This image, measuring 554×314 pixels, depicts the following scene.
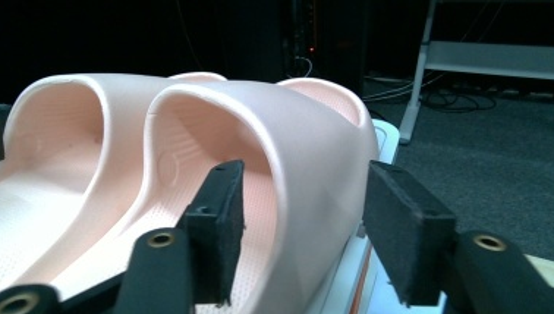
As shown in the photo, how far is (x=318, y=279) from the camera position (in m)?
0.143

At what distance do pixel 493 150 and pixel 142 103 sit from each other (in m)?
1.728

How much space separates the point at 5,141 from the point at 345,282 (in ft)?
0.679

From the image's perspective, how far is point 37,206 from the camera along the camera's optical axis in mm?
172

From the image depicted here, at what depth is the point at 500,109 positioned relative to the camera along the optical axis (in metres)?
1.779

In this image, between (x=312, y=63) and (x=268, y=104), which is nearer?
(x=268, y=104)

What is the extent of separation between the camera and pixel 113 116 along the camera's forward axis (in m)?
0.158

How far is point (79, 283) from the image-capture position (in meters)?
0.118

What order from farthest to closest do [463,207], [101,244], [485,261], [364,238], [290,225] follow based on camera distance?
[463,207] > [364,238] > [101,244] > [290,225] > [485,261]

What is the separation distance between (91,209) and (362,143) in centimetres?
15.0

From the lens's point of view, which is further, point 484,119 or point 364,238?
point 484,119

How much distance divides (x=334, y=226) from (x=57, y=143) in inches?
7.55

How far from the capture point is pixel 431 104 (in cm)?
188.1

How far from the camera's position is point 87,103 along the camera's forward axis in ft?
0.677

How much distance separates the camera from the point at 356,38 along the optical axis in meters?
1.443

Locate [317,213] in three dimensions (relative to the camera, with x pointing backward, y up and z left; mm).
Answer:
(-136, -24, -17)

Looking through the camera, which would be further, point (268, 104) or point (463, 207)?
point (463, 207)

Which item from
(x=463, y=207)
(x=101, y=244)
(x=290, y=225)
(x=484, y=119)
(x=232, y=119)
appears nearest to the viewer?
(x=290, y=225)

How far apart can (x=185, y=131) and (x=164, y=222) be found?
0.050 meters

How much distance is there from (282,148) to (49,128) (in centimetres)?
17.3

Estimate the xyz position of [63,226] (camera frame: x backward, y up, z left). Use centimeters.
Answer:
(-15.5, -3.4, 10.5)

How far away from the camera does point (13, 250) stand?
0.478ft

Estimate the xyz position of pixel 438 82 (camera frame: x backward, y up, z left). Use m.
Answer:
(-1.946, 0.450, -0.985)
